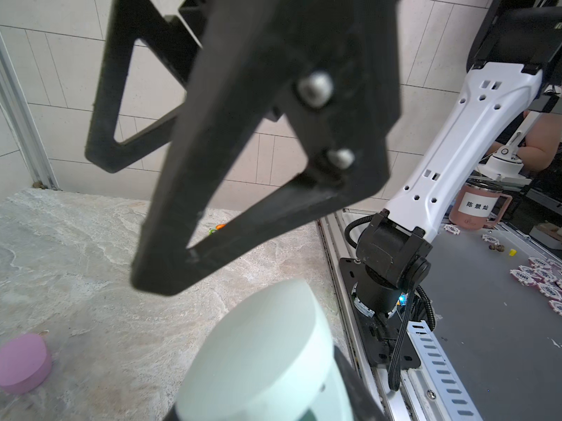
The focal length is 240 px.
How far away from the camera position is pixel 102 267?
39.7 cm

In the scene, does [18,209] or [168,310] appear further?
[18,209]

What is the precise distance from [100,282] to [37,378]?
0.148 meters

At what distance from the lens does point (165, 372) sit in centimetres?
26.3

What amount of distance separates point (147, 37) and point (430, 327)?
47.2 centimetres

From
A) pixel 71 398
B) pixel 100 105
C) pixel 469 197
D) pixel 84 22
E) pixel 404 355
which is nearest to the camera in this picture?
pixel 100 105

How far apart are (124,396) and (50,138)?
63.4 cm

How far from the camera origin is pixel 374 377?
0.304m

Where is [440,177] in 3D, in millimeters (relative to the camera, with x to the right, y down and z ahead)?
(196, -37, 294)

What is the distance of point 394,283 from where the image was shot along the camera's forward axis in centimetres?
32.8

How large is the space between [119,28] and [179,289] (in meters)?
0.110

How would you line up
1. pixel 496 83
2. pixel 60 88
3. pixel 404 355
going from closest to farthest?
pixel 496 83 → pixel 404 355 → pixel 60 88

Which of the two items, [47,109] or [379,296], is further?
[47,109]

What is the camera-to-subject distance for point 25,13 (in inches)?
18.25

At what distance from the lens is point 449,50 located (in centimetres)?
51.1

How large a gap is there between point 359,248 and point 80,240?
1.693 ft

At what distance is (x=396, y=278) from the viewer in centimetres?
32.0

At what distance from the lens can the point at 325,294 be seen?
40.4 centimetres

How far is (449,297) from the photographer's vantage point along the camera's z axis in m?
0.432

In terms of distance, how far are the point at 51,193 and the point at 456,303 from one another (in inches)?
36.22

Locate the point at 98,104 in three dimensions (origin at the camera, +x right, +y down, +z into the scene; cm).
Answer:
(-8.5, -4.6, 11.0)

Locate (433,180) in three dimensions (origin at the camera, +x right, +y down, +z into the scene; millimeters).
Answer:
(189, -34, 298)
